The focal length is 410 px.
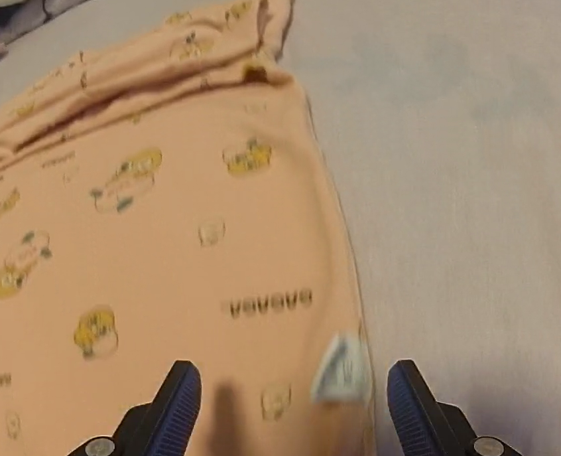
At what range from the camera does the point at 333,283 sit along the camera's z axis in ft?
0.469

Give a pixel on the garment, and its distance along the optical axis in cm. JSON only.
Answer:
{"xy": [115, 234], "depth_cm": 19.5}

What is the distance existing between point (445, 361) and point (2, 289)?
0.232 metres

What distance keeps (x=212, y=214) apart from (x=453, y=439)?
0.458 feet

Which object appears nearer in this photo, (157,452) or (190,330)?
(157,452)

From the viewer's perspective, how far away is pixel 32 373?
15.5cm

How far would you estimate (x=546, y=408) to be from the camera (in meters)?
0.099

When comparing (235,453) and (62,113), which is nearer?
(235,453)

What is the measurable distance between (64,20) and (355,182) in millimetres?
653

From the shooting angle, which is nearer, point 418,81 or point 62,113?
point 418,81

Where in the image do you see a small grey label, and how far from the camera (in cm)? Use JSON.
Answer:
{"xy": [340, 369], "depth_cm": 12.2}

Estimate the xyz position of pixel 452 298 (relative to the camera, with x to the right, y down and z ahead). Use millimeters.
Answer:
(59, 24, 131)

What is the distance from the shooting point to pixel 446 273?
137mm

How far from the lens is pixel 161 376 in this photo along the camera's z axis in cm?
14.0

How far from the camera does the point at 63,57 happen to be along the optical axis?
0.424 metres

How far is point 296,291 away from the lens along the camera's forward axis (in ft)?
0.482

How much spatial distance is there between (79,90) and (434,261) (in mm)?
275

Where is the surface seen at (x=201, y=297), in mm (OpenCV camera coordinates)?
(-31, 27, 157)

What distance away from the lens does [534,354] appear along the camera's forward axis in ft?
0.363
